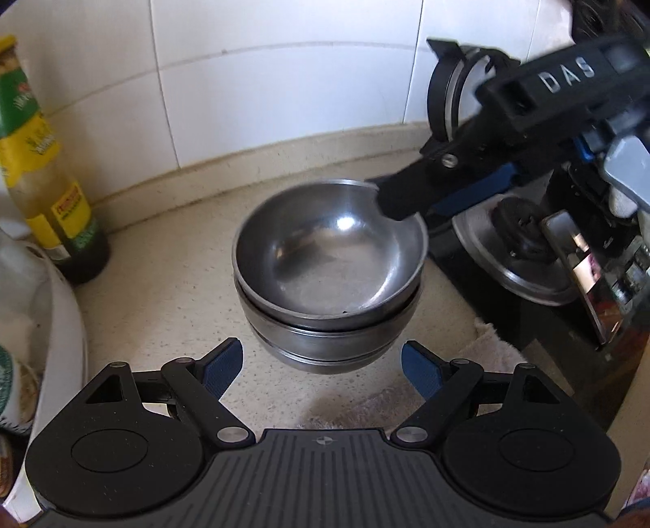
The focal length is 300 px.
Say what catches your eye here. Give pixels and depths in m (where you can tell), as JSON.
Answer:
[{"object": "steel pot lid", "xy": [512, 252], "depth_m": 0.281}, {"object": "white cloth", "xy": [488, 345], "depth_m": 0.203}, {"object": "yellow-labelled sauce bottle", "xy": [41, 171]}]

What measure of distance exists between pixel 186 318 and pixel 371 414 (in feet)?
0.52

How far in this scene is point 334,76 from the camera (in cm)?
31.7

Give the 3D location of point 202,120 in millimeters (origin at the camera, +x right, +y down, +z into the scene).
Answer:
(-132, -167, 283)

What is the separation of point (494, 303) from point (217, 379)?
0.749 ft

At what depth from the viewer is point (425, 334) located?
22.2 cm

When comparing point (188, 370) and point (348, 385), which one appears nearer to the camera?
point (188, 370)

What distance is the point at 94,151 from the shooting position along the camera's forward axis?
236 mm

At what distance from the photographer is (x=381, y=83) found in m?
0.35

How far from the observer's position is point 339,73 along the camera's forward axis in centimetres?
31.7

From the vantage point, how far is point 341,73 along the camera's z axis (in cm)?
31.8

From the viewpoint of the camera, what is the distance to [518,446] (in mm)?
49

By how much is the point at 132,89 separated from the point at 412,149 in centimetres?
39.0

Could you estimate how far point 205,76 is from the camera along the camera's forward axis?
0.820ft

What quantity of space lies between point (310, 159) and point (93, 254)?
27.9 cm

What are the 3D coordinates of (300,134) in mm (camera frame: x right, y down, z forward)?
(-30, -174, 354)

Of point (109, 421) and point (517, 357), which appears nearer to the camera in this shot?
point (109, 421)

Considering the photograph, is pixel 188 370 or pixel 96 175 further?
pixel 96 175
